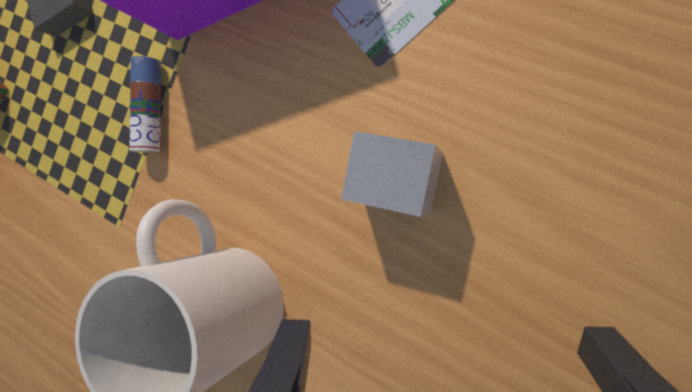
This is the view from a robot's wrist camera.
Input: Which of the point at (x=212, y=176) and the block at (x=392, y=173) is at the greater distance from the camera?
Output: Farther: the point at (x=212, y=176)
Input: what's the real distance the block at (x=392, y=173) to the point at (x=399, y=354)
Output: Approximately 4.9 in.
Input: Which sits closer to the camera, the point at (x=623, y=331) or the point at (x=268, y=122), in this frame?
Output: Should be the point at (x=623, y=331).
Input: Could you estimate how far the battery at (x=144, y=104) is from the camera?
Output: 12.3 in.
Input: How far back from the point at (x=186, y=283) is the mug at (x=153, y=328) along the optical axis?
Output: It's 2.3 in farther away.
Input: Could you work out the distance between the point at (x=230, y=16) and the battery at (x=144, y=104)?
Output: Around 3.6 in.
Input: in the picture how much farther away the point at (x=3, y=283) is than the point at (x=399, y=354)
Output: Roughly 4.4 in.
